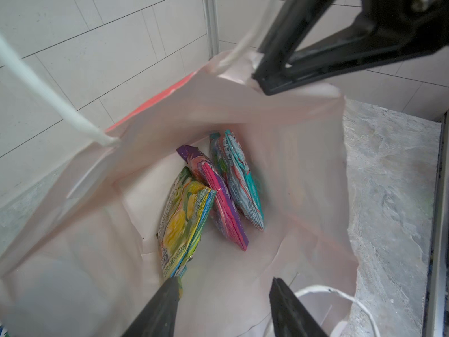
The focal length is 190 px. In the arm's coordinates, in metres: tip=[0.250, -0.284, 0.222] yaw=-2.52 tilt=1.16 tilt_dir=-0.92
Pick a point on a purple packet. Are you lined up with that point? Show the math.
Purple packet: at (222, 204)
Spot straight below the gripper: (238, 321)
Error right in the image ~ -0.016 m
Error up in the image ~ 0.118 m
Image right, in the arm's axes = (cos(yaw), sin(yaw)) = (cos(-2.52), sin(-2.52)) = (-0.813, -0.582)
Image up, in the arm's axes = (-sin(yaw), cos(yaw)) = (0.582, -0.813)
Move = error right * image right + error up * image up = -0.016 * (-0.813, -0.582) + 0.118 * (0.582, -0.813) = (0.082, -0.087) m
New position = tip + move = (0.250, -0.284) + (0.082, -0.087) = (0.332, -0.371) m
Length of the move = sqrt(0.082**2 + (-0.087)**2) = 0.120 m
Lined up (within 0.02 m)? 0.120 >= 0.02, so no
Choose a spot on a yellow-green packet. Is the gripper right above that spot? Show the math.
Yellow-green packet: at (182, 227)
Spot straight below the gripper: (238, 321)
Error right in the image ~ -0.057 m
Error up in the image ~ 0.073 m
Image right, in the arm's axes = (cos(yaw), sin(yaw)) = (cos(-2.52), sin(-2.52)) = (-0.813, -0.582)
Image up, in the arm's axes = (-sin(yaw), cos(yaw)) = (0.582, -0.813)
Move = error right * image right + error up * image up = -0.057 * (-0.813, -0.582) + 0.073 * (0.582, -0.813) = (0.089, -0.026) m
New position = tip + move = (0.250, -0.284) + (0.089, -0.026) = (0.339, -0.310) m
Length of the move = sqrt(0.089**2 + (-0.026)**2) = 0.093 m
Lined up (within 0.02 m)? 0.093 >= 0.02, so no
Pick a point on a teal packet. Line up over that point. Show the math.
Teal packet: at (239, 179)
Spot straight below the gripper: (238, 321)
Error right in the image ~ 0.011 m
Error up in the image ~ 0.152 m
Image right, in the arm's axes = (cos(yaw), sin(yaw)) = (cos(-2.52), sin(-2.52)) = (-0.813, -0.582)
Image up, in the arm's axes = (-sin(yaw), cos(yaw)) = (0.582, -0.813)
Move = error right * image right + error up * image up = 0.011 * (-0.813, -0.582) + 0.152 * (0.582, -0.813) = (0.080, -0.130) m
New position = tip + move = (0.250, -0.284) + (0.080, -0.130) = (0.330, -0.414) m
Length of the move = sqrt(0.080**2 + (-0.130)**2) = 0.153 m
Already lined up (within 0.02 m)? 0.153 >= 0.02, so no
